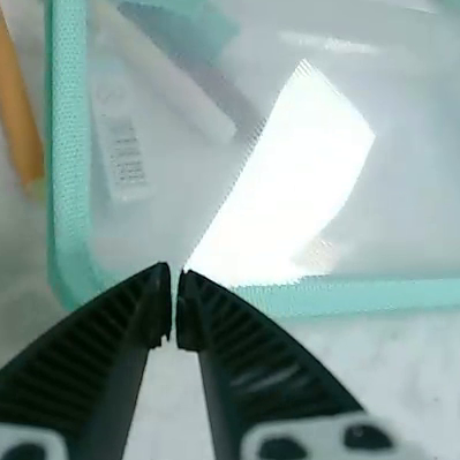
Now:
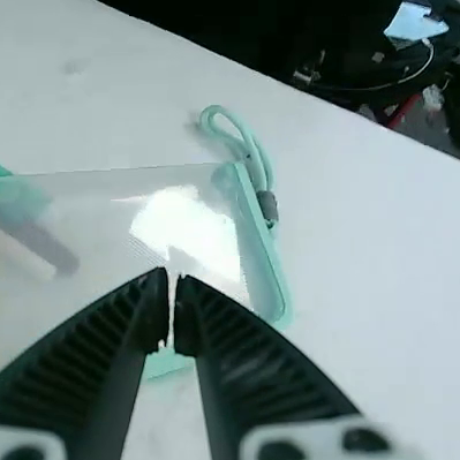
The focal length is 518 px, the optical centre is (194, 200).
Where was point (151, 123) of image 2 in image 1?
out of view
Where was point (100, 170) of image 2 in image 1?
[305, 9]
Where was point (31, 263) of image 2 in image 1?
[203, 113]
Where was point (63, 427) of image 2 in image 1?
on the gripper
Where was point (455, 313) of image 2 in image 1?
out of view
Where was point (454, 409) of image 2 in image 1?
out of view
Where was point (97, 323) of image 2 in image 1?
on the gripper
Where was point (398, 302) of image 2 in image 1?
out of view
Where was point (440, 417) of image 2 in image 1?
out of view
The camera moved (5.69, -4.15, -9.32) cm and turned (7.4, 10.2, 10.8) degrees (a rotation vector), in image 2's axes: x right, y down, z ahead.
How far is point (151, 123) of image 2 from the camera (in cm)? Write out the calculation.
Same point in image 1: out of view, so can't triangulate
Depth by eye ≈ 39.7 cm
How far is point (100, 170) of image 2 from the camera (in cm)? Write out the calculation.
Same point in image 1: (305, 9)
Lens distortion: small
Without the rotation = (305, 9) rotated by (-7.4, -10.2, -10.8) degrees = (180, 76)
Shift in y = 76 - 170 = -94 px
Pixels from centre = 76 - 200 = -124 px
Depth = (focal length · move down - pixels from centre · move ahead) / shift = (518 · (-4.15) - (-124) · (-9.32)) / (-94) = (-2149.7 - 1155.68) / (-94) = -3305.38 / (-94) = 35.2 cm
